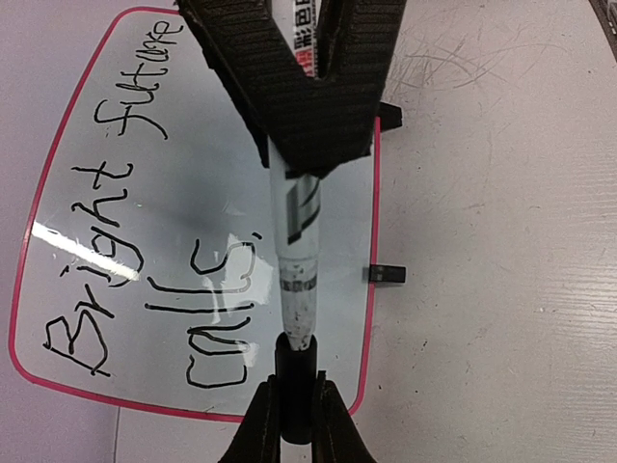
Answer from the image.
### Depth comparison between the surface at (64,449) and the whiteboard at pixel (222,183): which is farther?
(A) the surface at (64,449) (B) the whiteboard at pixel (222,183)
(A)

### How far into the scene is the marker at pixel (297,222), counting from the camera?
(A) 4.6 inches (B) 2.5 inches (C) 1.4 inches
(B)

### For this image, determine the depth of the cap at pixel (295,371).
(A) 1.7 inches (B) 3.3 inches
(B)

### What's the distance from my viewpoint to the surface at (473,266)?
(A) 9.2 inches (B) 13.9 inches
(A)

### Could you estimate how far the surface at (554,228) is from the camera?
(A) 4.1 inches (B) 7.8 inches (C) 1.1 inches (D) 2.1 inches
(B)

